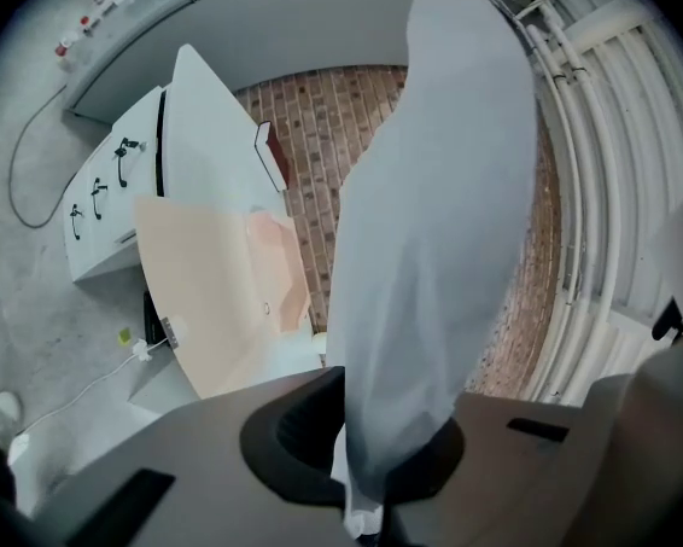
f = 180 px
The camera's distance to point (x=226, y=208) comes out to 13.6 inches.
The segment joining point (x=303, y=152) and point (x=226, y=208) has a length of 24.4 inches.
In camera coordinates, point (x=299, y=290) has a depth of 27.5 inches.
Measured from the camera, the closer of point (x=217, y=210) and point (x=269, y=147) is point (x=217, y=210).
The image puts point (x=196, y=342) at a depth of 8.3 inches.
